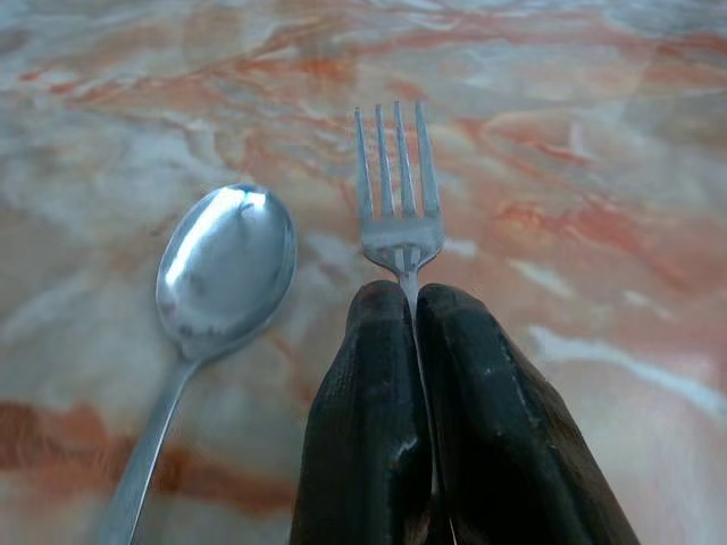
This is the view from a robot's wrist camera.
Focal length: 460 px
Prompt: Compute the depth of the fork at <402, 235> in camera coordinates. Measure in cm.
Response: 13.4 cm

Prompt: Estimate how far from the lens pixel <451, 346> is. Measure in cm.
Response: 7.2 cm

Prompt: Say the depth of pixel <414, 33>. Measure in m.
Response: 0.303 m

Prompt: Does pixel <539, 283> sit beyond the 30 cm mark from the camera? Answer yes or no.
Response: No

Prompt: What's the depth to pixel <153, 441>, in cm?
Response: 11.1 cm

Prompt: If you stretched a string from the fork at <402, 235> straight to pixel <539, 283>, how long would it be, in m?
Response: 0.054 m

